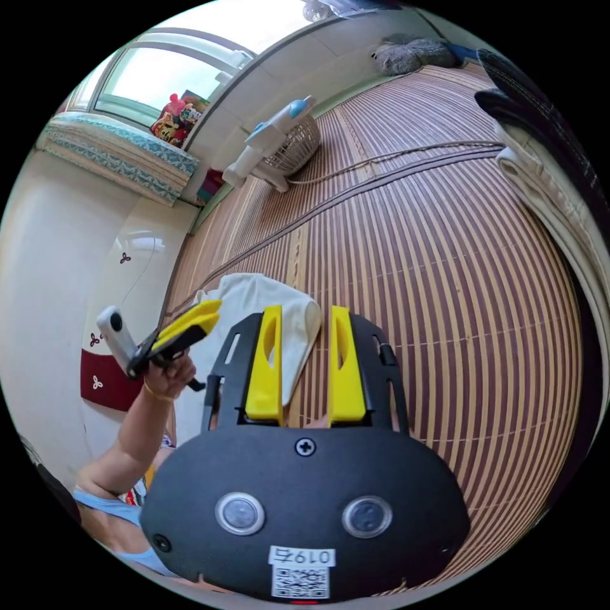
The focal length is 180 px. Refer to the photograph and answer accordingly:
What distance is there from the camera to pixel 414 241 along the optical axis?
0.176m

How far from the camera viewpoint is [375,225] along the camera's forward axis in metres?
0.218

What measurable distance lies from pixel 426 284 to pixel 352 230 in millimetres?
134

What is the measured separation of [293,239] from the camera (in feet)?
1.114

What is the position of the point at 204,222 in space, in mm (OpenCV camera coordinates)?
(-876, -741, 1261)

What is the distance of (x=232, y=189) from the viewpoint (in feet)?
3.296

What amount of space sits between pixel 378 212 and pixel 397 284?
11.8 cm

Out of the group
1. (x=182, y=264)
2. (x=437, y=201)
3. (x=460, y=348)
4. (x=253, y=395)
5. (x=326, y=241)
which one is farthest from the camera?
(x=182, y=264)

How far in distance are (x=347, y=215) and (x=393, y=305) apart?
17.0 centimetres

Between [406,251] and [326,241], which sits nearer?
[406,251]

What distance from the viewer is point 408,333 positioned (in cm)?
15.7

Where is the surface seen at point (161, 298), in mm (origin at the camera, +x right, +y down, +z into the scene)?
(-1278, -95, 1236)

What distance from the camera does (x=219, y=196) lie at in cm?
122.2

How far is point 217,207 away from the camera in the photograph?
1.109 metres

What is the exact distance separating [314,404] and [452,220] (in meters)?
0.278

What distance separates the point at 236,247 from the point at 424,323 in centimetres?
57.2

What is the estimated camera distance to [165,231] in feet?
4.278

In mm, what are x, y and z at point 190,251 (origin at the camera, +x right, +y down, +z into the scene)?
(-957, -469, 1230)

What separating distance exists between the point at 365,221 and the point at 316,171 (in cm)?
28.9

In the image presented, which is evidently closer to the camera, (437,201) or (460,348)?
(460,348)

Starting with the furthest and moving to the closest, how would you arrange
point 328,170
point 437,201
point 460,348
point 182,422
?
point 182,422
point 328,170
point 437,201
point 460,348

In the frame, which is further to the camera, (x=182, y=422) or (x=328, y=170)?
(x=182, y=422)

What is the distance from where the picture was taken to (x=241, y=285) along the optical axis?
0.399 meters
